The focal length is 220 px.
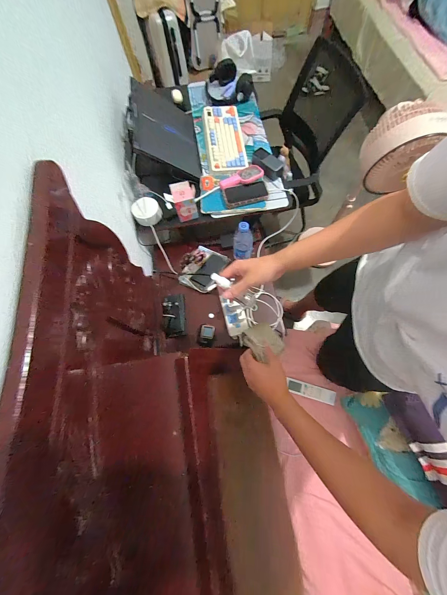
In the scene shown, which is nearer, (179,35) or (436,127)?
(436,127)

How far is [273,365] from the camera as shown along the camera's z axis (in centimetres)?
49.0

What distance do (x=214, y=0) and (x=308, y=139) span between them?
1215mm

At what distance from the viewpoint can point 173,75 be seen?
5.721 feet

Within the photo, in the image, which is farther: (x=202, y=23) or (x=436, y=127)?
(x=202, y=23)

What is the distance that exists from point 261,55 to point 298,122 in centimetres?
94.6

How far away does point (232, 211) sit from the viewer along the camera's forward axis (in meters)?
0.806

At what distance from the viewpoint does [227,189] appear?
0.800m

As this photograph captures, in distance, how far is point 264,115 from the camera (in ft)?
3.775

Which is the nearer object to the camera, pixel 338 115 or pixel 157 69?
pixel 338 115

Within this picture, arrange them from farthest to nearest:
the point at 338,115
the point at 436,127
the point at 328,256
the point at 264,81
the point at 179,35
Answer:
the point at 264,81, the point at 179,35, the point at 338,115, the point at 436,127, the point at 328,256

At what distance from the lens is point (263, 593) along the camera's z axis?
645 millimetres

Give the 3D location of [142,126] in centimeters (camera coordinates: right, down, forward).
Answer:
(-25.3, -54.3, 72.5)

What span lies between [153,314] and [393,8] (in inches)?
88.16

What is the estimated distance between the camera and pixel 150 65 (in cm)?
164.5

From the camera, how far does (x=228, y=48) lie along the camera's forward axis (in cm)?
153.7

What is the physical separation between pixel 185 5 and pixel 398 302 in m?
2.173

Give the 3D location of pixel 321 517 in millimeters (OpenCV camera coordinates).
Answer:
(316, 711, 700)

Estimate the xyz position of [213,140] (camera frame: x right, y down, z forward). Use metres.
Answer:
(-0.037, -0.619, 0.885)

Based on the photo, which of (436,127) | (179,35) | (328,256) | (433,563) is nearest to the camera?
(433,563)

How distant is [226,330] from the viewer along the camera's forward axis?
0.804 meters

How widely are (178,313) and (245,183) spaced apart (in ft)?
1.731

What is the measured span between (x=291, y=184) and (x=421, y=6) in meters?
1.520
